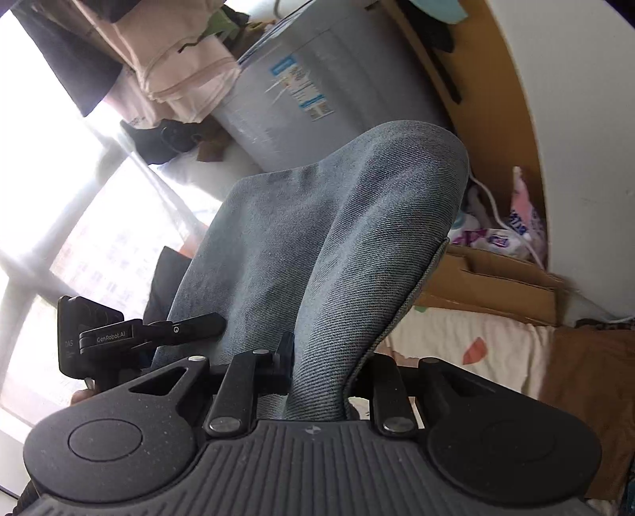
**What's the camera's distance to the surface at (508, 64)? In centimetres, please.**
33.8 cm.

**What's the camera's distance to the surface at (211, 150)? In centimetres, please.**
86.4 cm.

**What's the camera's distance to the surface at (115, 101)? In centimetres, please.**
62.0 cm.

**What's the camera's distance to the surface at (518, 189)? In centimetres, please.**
54.3 cm.

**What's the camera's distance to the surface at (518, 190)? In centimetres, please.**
54.3 cm.

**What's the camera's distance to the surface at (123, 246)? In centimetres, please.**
96.6 cm.

